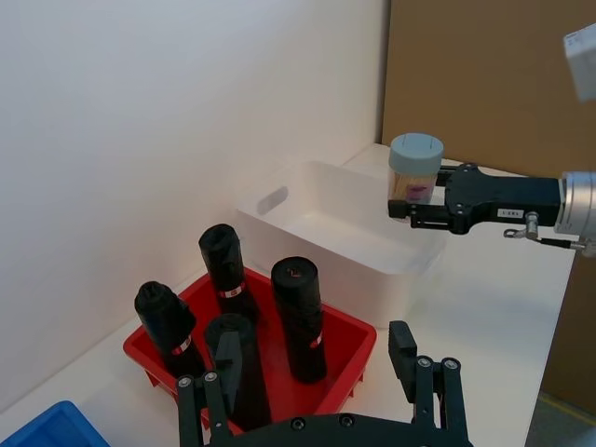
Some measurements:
Input: What's the camera's distance to the surface at (494, 38)? Tell me briefly.
Output: I'd estimate 743 mm.
Input: Depth to the surface at (156, 90), please. Tell me briefly.
Output: That's 467 mm.
Input: Depth reading at the surface at (288, 201)? Tell me briefly.
Output: 678 mm, roughly.
Input: Is the surface at (445, 279) out past 910 mm from the camera? Yes or no?
Output: No
Input: So how far away from us is the surface at (358, 326) in this picture? Tell me briefly.
Output: It's about 416 mm away.
Input: Give the depth of the surface at (87, 199) relative to the camera. Tell me briefly.
Output: The surface at (87, 199) sits about 437 mm away.
Input: What's the depth to the surface at (217, 319)? Tell me briefly.
Output: About 316 mm from the camera.
